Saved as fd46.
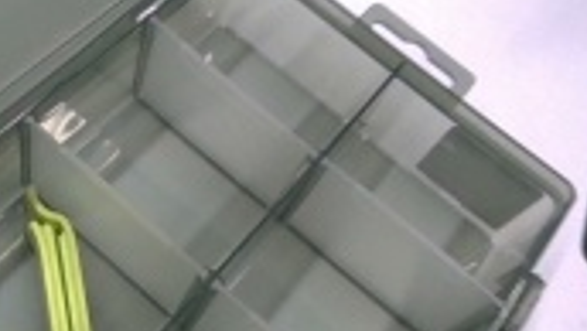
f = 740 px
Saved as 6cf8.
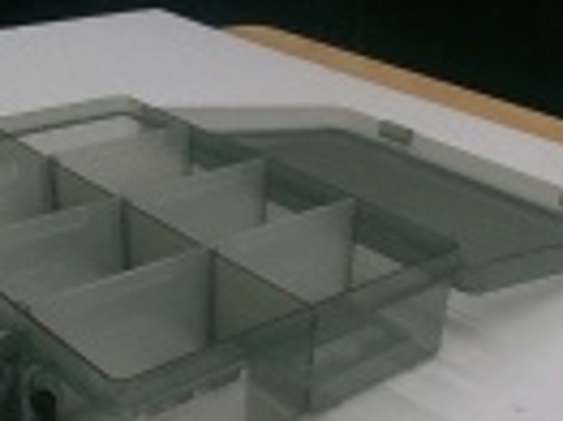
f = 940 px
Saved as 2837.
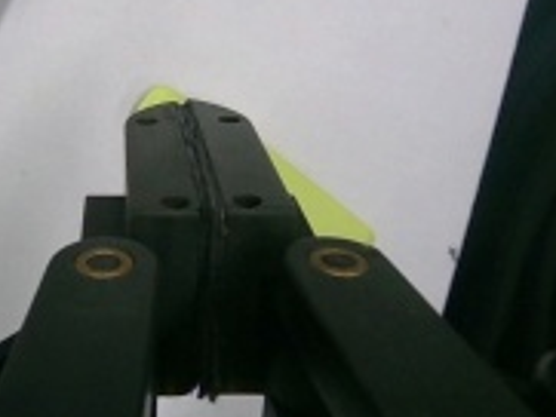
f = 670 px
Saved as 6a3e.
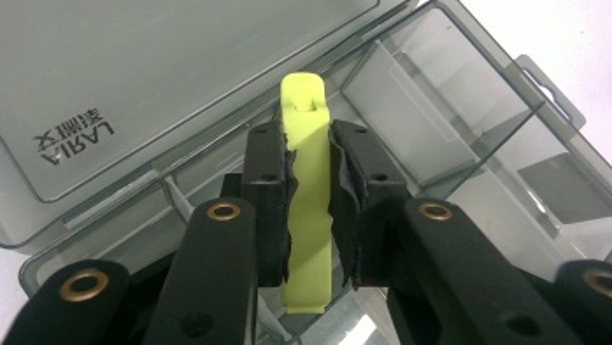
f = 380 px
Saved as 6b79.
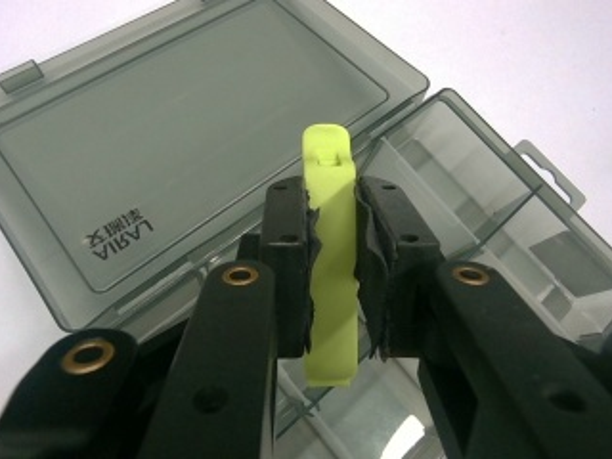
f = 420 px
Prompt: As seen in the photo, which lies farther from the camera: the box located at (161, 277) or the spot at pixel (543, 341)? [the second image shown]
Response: The spot at pixel (543, 341)

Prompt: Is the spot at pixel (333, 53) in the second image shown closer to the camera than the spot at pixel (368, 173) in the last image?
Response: No

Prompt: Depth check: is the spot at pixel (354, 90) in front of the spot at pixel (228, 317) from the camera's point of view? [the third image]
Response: No

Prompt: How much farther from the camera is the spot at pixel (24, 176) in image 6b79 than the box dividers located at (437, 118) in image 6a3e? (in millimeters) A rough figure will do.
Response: 39 mm

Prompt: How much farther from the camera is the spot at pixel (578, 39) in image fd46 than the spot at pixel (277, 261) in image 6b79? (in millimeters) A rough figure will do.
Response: 247 mm

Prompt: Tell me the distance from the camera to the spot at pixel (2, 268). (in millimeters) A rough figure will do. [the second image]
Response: 304 mm

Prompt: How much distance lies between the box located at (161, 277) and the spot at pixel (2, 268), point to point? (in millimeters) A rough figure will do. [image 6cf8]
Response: 56 mm

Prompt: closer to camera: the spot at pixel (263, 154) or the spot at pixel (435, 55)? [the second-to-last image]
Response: The spot at pixel (263, 154)

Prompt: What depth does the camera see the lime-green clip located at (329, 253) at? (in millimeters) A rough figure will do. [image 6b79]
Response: 97 mm

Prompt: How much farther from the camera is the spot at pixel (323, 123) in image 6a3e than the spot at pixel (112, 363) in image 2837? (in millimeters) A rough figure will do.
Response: 39 mm

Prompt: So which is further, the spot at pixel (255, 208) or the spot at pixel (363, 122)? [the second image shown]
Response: The spot at pixel (363, 122)

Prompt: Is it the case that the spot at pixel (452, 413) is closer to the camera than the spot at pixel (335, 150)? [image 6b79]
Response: Yes

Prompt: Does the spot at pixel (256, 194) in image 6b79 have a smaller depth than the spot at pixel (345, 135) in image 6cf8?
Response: Yes

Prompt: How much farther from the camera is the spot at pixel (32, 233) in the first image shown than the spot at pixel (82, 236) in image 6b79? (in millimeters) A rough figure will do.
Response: 30 mm

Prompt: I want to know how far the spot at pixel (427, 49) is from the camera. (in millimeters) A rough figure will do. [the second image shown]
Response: 1794 mm

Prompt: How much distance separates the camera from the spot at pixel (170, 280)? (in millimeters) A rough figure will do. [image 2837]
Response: 86 mm

